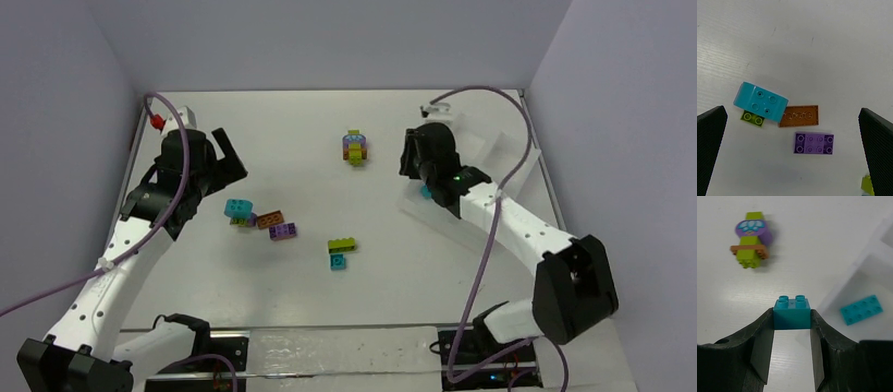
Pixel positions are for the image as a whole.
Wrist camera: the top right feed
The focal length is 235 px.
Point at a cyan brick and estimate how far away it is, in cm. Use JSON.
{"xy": [761, 100], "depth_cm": 28.1}
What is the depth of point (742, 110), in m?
0.347
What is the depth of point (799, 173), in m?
0.367
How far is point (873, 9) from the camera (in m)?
0.418
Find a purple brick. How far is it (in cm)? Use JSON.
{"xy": [814, 143], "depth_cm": 35.8}
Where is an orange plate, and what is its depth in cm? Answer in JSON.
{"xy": [799, 116], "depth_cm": 36.6}
